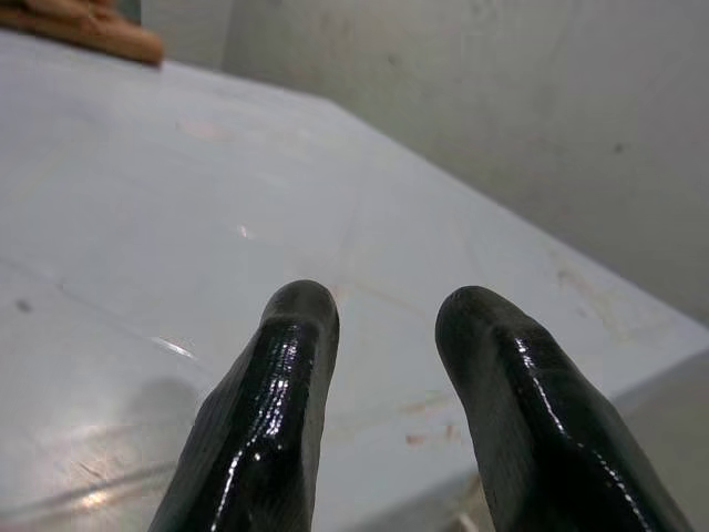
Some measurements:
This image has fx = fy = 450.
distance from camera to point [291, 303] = 8.7 cm
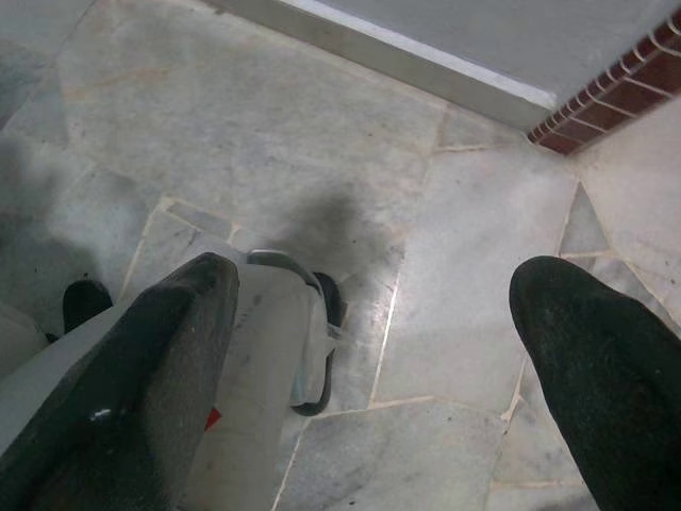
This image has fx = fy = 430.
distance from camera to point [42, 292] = 64.6 cm
